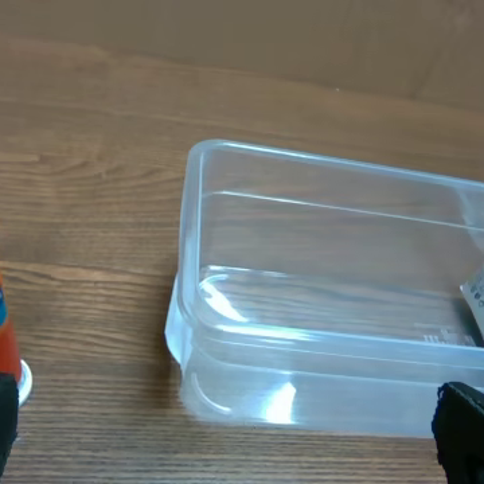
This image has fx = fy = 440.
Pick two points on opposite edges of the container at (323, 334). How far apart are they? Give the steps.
True size: about 15.4 cm
Opposite edges: (405, 434), (425, 174)
Size in the image = sqrt((425 - 405)^2 + (434 - 174)^2) = 261 px
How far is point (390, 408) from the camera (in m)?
0.233
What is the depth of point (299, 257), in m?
0.311
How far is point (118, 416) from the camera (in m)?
0.227
